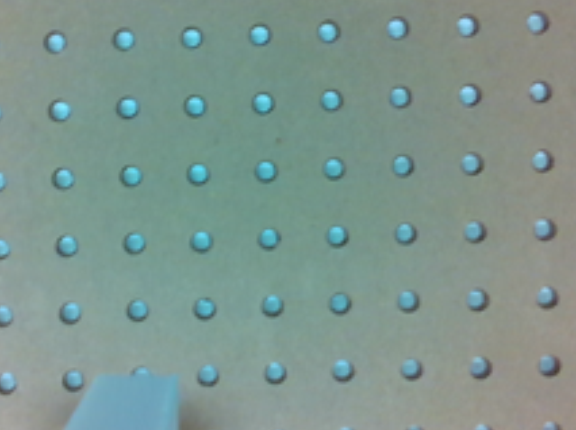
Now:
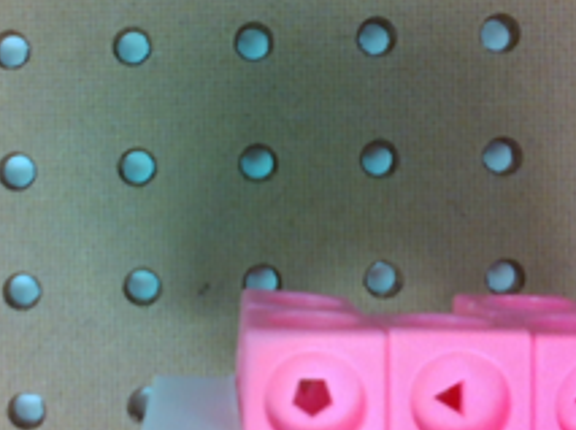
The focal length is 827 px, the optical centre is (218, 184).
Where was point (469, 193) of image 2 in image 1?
out of view
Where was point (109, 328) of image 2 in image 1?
out of view
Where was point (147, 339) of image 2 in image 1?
out of view
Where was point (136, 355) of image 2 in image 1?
out of view
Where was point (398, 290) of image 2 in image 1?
out of view
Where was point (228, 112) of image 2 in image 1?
[58, 420]
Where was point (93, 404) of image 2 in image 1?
out of view
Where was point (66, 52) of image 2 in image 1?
out of view
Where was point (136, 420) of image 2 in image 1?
out of view
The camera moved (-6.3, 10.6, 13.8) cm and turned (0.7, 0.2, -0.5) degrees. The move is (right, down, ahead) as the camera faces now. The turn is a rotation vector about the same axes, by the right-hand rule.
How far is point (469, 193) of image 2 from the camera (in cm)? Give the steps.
Match in image 1: out of view, so can't triangulate
Depth ≈ 17.2 cm
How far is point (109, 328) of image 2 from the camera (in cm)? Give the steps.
Match in image 1: out of view, so can't triangulate
Depth ≈ 17.4 cm
